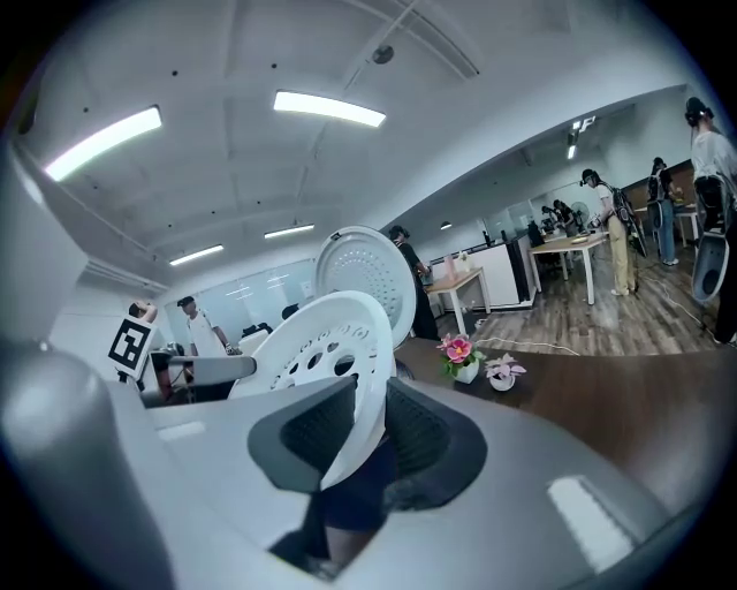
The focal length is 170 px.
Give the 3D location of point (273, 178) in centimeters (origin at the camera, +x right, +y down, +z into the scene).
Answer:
(-177.5, -204.6, 254.2)

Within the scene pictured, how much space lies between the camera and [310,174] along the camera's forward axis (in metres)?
2.454

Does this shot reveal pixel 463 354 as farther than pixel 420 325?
No

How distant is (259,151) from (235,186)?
910 millimetres

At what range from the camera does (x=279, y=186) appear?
2.634m

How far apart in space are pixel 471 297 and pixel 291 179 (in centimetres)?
353.1

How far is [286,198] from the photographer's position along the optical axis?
9.129 ft

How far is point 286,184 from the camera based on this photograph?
2.611m

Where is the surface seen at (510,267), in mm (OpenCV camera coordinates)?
(1779, -312, 1887)

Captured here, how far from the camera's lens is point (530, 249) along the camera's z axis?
2037 millimetres

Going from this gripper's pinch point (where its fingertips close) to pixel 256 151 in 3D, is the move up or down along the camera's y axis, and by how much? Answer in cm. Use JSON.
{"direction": "up", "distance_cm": 246.8}

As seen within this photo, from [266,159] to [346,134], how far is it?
1.484 metres

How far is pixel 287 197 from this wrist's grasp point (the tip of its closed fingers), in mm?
3556

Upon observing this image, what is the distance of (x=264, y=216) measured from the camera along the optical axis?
9.972 ft

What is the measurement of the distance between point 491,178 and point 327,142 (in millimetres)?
3043

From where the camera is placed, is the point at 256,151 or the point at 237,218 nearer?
the point at 256,151

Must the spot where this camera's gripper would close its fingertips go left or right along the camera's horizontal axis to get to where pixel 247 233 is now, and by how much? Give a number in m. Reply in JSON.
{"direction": "left", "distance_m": 2.945}

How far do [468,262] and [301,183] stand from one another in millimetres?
2932

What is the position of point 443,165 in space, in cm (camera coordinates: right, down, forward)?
(106.0, -188.5, 214.3)

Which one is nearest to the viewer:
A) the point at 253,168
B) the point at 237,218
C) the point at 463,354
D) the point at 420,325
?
the point at 463,354

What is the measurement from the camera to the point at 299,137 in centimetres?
209.5

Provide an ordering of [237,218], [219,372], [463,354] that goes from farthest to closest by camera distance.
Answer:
[237,218] > [463,354] > [219,372]

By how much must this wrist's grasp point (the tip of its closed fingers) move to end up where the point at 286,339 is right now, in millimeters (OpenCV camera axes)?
(-91, 0, 75)

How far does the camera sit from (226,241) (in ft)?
11.527

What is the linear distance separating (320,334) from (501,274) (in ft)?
8.433

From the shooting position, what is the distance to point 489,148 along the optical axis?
159.9 centimetres
